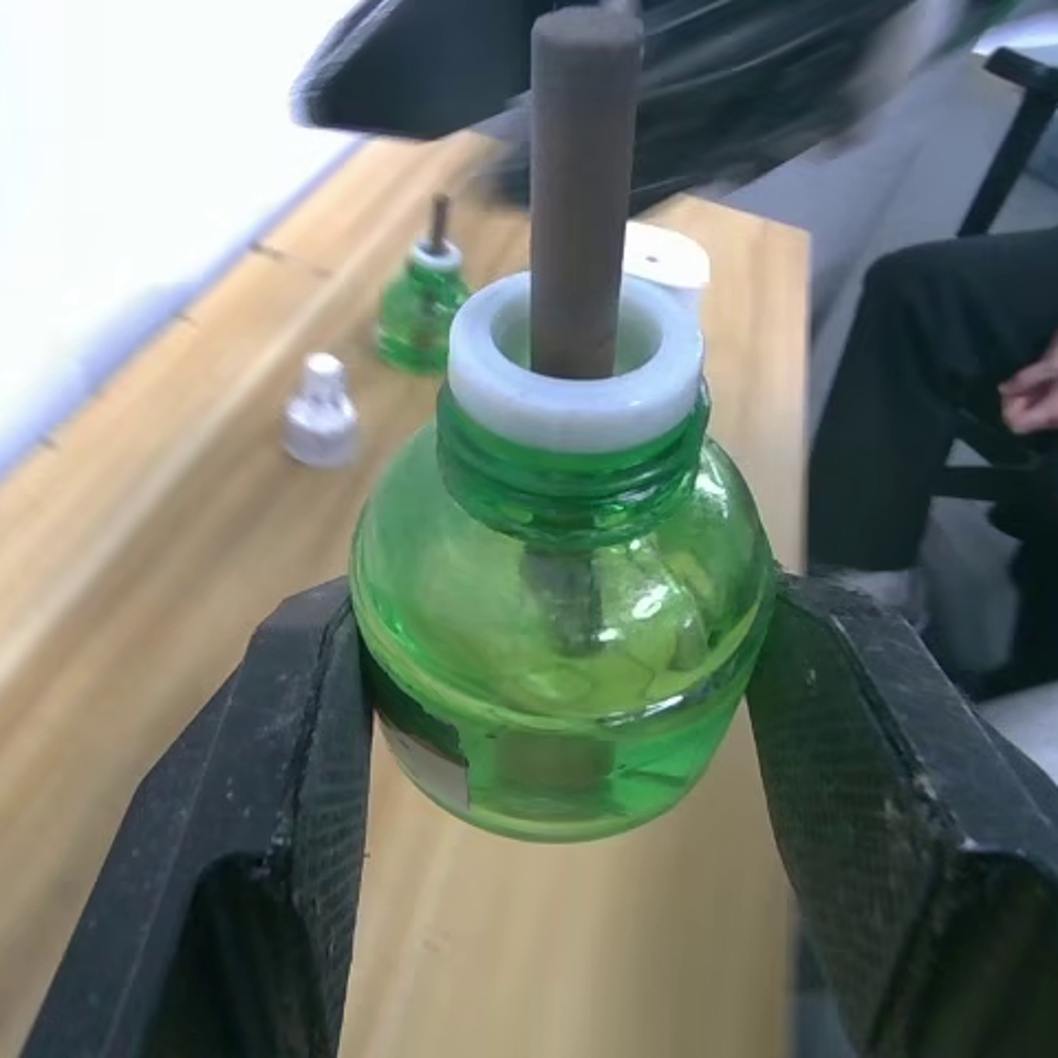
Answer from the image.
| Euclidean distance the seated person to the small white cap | 32.5 in |
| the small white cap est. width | 1.1 in |
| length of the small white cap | 1.7 in |
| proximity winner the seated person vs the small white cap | the small white cap |
